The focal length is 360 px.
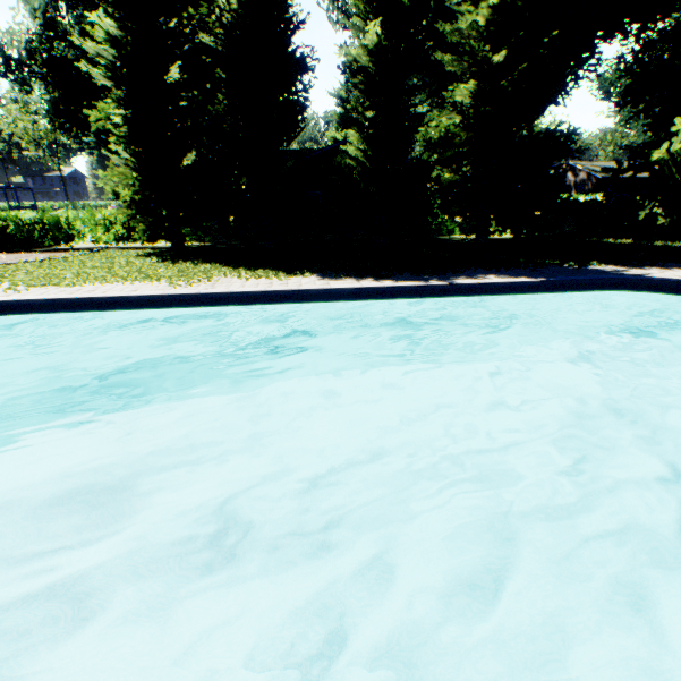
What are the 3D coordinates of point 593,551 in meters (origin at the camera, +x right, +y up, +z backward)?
(3.40, -2.85, -4.98)

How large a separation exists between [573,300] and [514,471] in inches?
249

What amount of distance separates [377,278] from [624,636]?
8.45 m

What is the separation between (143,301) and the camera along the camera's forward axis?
29.1 ft

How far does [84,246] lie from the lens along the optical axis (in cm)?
1890

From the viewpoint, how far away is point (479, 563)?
4.89m

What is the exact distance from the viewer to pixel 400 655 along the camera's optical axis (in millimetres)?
3967

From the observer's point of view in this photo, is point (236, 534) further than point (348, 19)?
No

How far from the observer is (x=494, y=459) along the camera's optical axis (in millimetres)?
6734

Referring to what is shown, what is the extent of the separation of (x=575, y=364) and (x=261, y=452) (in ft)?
28.2

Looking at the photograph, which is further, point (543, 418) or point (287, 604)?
point (543, 418)

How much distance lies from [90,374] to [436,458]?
348 inches

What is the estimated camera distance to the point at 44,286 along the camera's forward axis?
9.91m

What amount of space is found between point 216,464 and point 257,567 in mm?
2498

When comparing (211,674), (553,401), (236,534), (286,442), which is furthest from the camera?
(553,401)

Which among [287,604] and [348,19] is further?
[348,19]

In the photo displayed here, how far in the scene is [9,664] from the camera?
403 centimetres

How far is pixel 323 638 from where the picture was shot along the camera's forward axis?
13.6 feet

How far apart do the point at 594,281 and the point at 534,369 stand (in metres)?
3.08

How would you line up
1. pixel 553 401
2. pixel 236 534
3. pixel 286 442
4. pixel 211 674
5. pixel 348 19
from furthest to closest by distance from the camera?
pixel 348 19 → pixel 553 401 → pixel 286 442 → pixel 236 534 → pixel 211 674

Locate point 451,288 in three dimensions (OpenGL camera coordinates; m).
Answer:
(2.97, 1.39, -9.79)

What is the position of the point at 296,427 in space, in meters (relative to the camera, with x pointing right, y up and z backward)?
(-0.98, -1.93, -8.00)

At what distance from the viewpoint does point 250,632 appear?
423 centimetres
